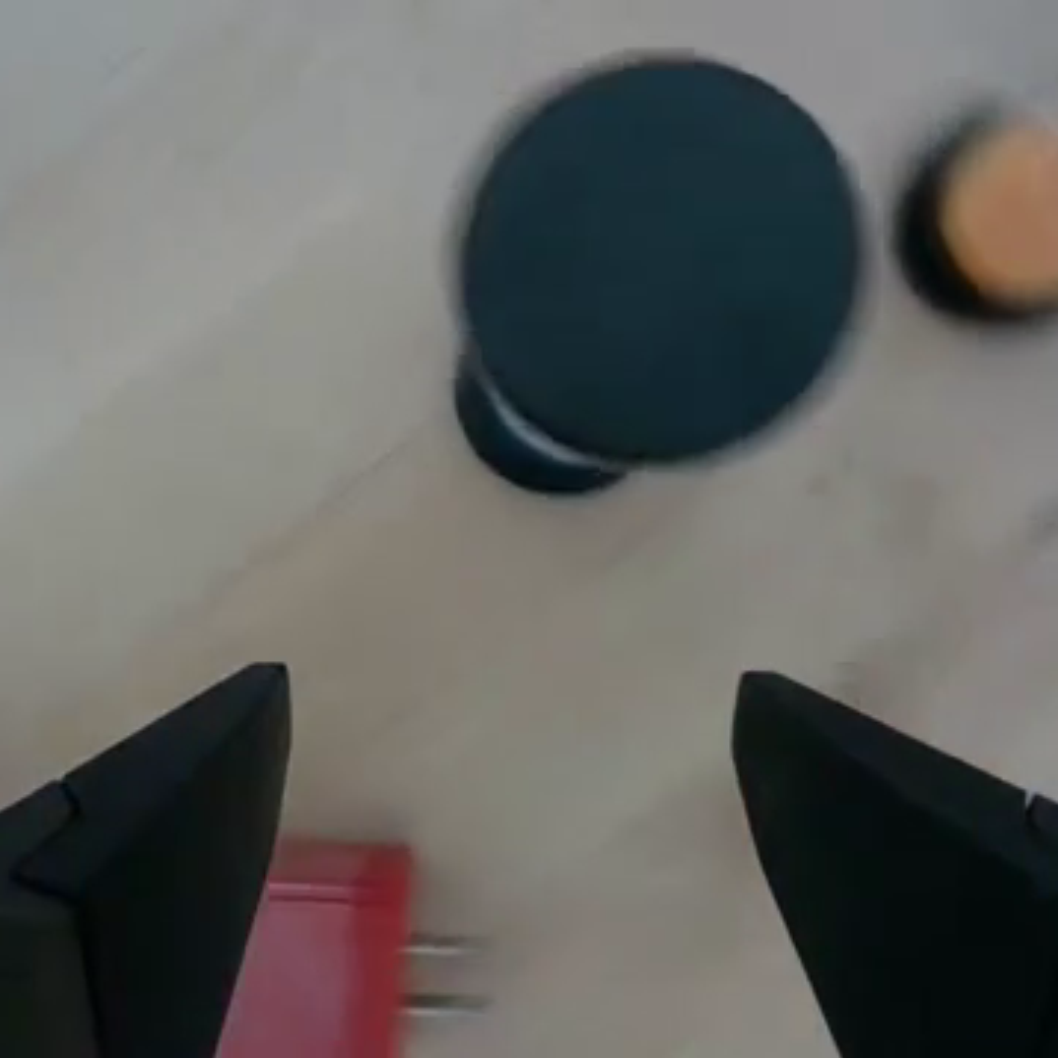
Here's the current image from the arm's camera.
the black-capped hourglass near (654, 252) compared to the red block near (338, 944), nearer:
black-capped hourglass
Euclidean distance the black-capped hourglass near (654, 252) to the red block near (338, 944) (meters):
0.142
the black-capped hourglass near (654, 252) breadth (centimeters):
4.5
